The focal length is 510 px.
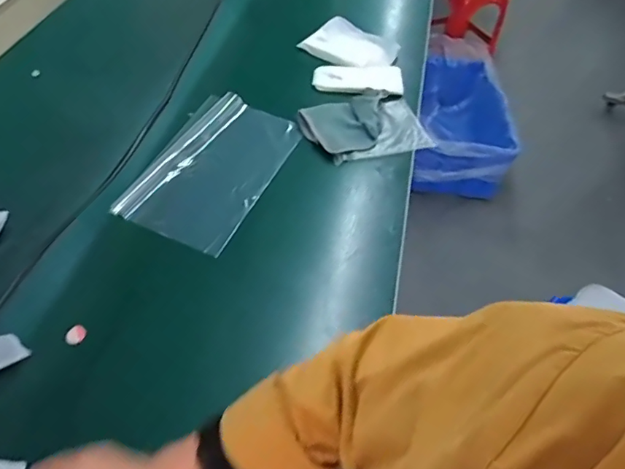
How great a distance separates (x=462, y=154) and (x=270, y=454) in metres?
1.587

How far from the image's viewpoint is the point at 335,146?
94.4cm

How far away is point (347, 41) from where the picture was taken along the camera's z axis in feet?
3.762

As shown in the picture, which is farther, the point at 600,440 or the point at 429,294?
the point at 429,294

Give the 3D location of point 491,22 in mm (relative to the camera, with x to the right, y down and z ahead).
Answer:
(847, -1004, 2417)

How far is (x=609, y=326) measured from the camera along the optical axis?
233 millimetres

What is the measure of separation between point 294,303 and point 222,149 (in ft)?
1.064

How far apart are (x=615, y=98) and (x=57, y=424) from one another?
267.2 centimetres

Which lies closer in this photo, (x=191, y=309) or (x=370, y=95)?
(x=191, y=309)

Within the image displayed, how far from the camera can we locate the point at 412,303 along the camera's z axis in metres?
2.074

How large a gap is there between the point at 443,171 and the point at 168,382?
1.432 meters

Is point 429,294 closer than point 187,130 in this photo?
No

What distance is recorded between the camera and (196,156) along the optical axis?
2.948 ft

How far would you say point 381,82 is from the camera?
1076 millimetres

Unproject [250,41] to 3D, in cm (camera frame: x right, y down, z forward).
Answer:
(-16.9, -52.1, 134.9)

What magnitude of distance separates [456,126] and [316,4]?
0.829 meters

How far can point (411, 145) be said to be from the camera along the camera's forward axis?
994 mm

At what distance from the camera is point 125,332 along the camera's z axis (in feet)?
2.237

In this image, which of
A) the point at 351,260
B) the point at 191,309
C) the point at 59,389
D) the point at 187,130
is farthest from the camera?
the point at 187,130

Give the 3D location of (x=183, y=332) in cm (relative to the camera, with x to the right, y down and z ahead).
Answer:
(-18.0, 13.7, 70.5)

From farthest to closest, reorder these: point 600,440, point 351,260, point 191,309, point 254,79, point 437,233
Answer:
point 437,233
point 254,79
point 351,260
point 191,309
point 600,440

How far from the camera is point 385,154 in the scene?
965 millimetres

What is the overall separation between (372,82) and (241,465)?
2.787ft
